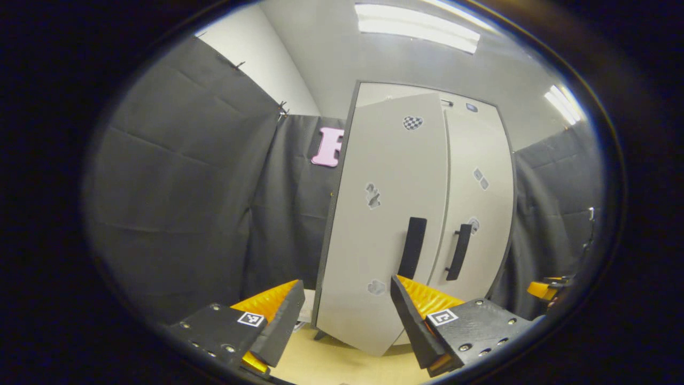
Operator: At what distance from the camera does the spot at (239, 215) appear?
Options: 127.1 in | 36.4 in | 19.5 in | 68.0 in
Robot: 36.4 in
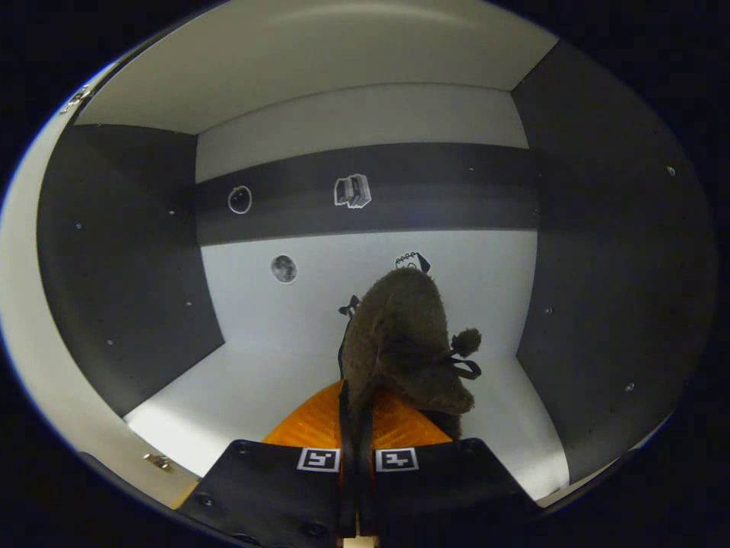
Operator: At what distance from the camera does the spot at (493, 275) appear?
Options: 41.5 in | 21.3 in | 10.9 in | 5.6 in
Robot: 10.9 in
